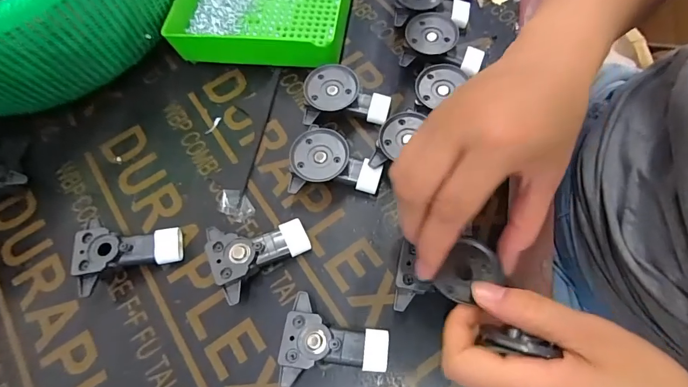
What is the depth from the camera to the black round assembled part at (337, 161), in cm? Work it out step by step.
Edge pixels: (289, 164), (383, 165)
Real size parallel to the image plane ≈ 7.2 cm
Size in the image = √((383 − 289)² + (165 − 164)²) = 94 px
Focal length ≈ 390 px
Distance from the camera = focal length × real size ÷ size in the image = 390 × 7.2 ÷ 94 = 29.9 cm
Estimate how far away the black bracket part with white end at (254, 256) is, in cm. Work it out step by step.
Edge pixels: (212, 276), (300, 220)
Real size parallel to the image plane ≈ 7.4 cm
Size in the image = √((300 − 212)² + (276 − 220)²) = 104 px
Distance from the camera = focal length × real size ÷ size in the image = 390 × 7.4 ÷ 104 = 27.8 cm
